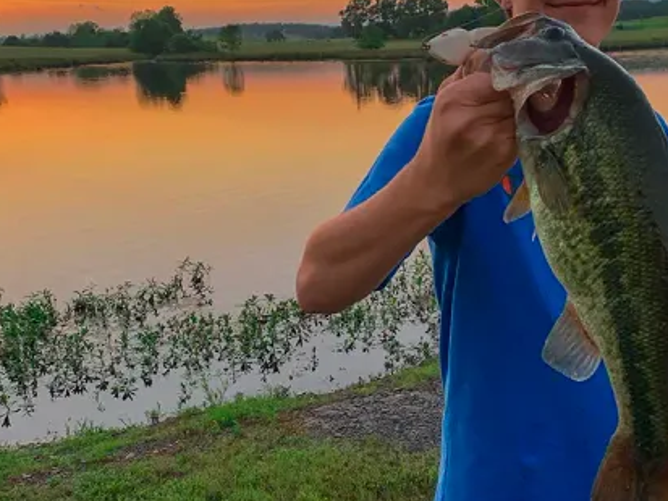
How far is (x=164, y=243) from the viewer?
15020mm

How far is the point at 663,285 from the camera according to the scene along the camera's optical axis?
1575mm

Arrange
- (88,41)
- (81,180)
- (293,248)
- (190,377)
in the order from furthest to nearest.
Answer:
1. (88,41)
2. (81,180)
3. (293,248)
4. (190,377)

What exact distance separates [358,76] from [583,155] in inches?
2297

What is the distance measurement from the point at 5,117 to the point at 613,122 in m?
37.0

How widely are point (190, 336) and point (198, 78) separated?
53.3m

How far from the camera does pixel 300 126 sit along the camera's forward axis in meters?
30.4

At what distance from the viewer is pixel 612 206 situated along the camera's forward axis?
4.93ft

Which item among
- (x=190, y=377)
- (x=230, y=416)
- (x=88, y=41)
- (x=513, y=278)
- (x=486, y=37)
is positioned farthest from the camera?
(x=88, y=41)

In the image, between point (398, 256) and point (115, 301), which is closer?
point (398, 256)

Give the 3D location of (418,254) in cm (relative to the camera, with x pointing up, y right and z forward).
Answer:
(-6, 132, 1254)

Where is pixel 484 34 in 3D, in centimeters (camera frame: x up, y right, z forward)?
(42, 29, 154)

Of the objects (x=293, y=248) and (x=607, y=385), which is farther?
(x=293, y=248)

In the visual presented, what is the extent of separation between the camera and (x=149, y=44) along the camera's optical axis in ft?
248

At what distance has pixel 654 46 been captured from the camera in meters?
62.9

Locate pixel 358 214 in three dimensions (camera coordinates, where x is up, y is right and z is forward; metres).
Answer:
(0.08, 0.05, 1.68)

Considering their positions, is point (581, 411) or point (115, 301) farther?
point (115, 301)

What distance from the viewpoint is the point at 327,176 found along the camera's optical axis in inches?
821

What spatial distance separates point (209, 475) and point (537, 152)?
16.0ft

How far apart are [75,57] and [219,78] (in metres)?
22.1

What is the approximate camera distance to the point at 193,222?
16671 millimetres

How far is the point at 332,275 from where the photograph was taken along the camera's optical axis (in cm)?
173

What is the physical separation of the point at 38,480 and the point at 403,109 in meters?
29.3
